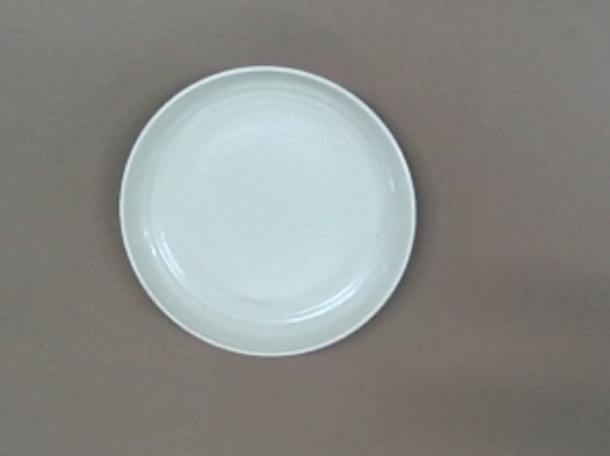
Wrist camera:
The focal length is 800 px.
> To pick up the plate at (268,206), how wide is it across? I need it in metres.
approximately 0.198 metres
